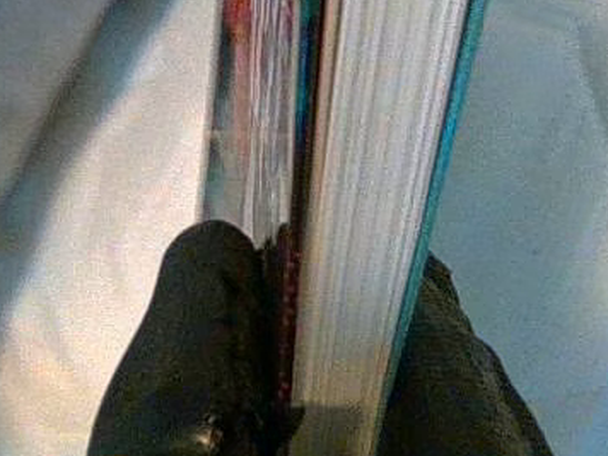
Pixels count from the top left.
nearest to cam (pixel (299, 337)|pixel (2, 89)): pixel (299, 337)
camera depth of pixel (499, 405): 6.8 cm
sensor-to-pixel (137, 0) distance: 26.8 cm
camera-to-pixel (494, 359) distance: 7.8 cm
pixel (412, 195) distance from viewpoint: 6.0 cm
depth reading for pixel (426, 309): 7.5 cm
